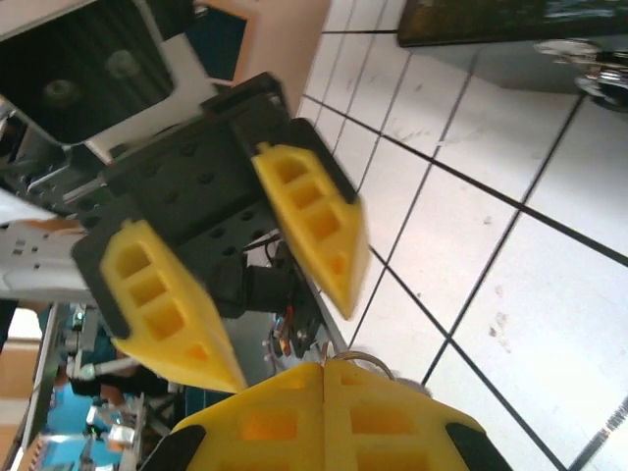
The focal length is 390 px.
which nearer the surface at (519, 276) or the surface at (197, 228) - the surface at (197, 228)
the surface at (248, 438) depth (from camera) - 0.06 metres
distance from the surface at (553, 268) to the surface at (197, 228) - 0.19 metres
less depth (the surface at (553, 268) vs the surface at (226, 39)) - the surface at (553, 268)
